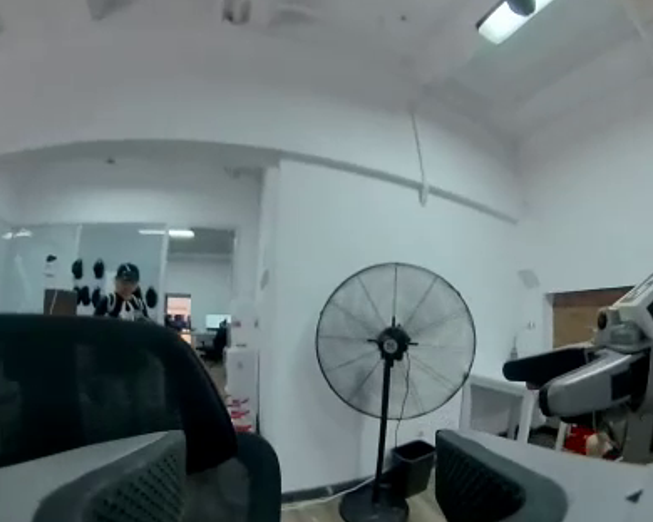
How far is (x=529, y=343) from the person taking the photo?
6.731ft

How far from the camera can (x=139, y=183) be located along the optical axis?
299.5 centimetres

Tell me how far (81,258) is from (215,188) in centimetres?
207.5

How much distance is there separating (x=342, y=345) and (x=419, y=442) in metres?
0.993

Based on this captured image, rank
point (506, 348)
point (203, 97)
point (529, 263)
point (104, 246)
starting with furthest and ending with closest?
point (104, 246) > point (529, 263) > point (506, 348) > point (203, 97)

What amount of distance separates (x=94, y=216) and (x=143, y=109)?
95.39 inches

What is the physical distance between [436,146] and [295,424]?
2345 mm

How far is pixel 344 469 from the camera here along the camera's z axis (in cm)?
125.1

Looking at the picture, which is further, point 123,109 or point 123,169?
point 123,169

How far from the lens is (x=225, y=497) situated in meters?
0.211

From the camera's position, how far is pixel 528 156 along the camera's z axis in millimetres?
2402

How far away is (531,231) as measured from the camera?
2.270 metres

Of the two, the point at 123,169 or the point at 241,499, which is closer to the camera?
the point at 241,499

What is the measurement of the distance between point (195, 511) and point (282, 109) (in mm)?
1926

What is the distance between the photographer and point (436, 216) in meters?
1.914

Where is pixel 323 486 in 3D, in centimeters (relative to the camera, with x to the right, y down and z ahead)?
(-0.2, 138.1, 118.2)

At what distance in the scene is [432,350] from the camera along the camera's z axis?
115.6 centimetres

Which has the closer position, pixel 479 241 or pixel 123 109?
pixel 123 109

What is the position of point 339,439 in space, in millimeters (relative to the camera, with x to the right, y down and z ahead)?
(87, 1070, 1287)

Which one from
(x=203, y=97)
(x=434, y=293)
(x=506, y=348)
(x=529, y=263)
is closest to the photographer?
(x=434, y=293)

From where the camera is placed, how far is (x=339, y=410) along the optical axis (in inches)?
52.24

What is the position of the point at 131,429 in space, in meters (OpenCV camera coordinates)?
(-0.173, 0.141, 0.155)

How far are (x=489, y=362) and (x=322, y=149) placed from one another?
2.127 metres
